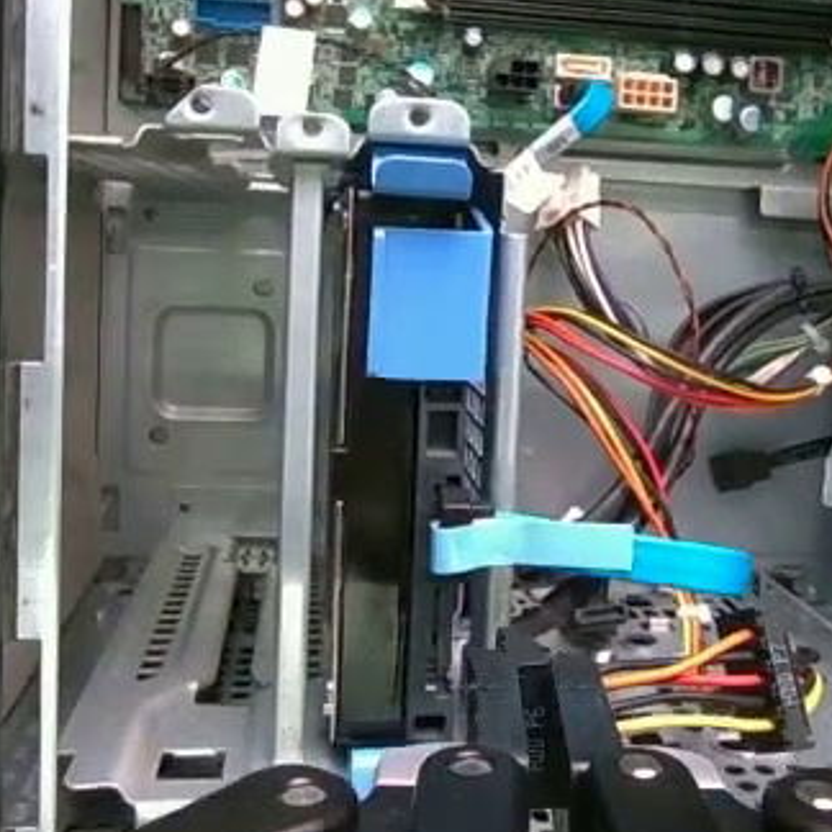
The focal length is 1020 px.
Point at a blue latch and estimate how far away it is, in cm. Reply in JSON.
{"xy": [607, 550], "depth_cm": 17.3}
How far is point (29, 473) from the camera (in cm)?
15.8
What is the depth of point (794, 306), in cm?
29.5
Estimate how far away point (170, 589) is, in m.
0.275
